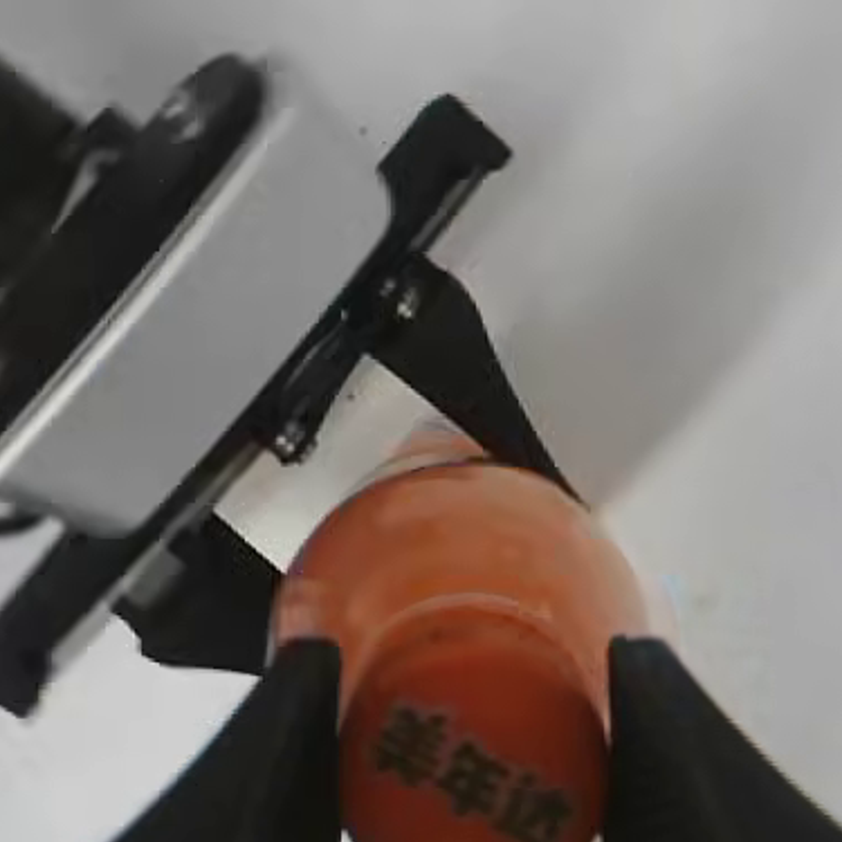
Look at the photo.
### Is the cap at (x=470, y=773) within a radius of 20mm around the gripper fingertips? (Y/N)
Y

